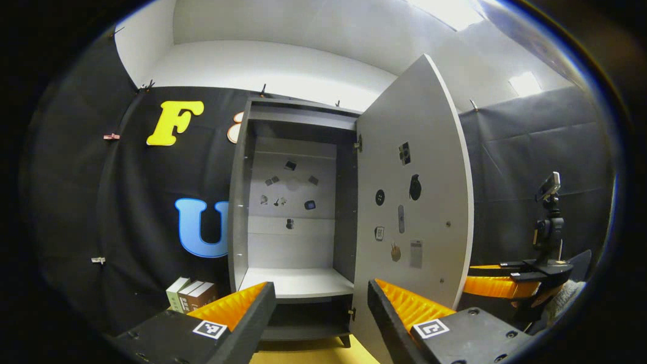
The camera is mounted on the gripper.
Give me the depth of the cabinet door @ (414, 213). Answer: about 326 mm
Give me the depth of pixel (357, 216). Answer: about 599 mm
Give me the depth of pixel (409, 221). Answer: about 336 mm
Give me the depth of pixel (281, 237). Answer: about 758 mm
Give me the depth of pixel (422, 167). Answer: about 320 mm
